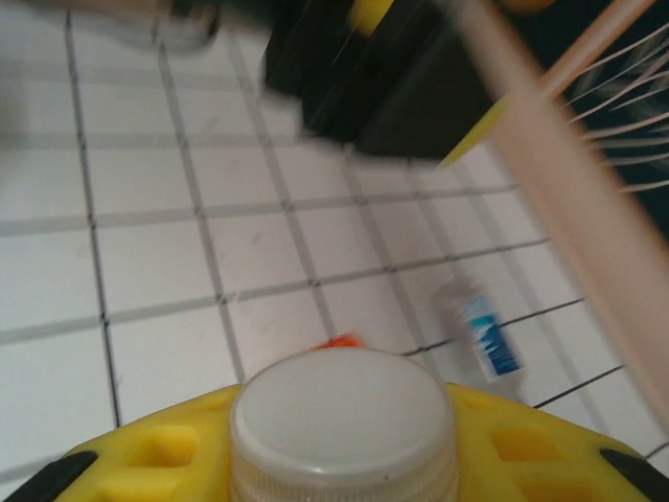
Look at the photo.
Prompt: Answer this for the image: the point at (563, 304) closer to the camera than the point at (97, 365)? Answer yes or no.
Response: No

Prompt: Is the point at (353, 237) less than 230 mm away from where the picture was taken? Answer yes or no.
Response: No

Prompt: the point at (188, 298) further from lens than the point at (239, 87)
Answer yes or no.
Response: No

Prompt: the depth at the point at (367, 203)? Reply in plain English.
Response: Measured from the camera, the point at (367, 203) is 528 mm away.

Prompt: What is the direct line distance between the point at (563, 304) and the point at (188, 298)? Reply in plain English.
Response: The point at (563, 304) and the point at (188, 298) sit about 497 mm from each other.

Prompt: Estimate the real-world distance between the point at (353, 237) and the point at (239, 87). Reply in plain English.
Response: The actual distance between the point at (353, 237) and the point at (239, 87) is close to 256 mm.

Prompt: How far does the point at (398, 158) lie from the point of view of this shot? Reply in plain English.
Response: The point at (398, 158) appears at a camera distance of 160 mm.

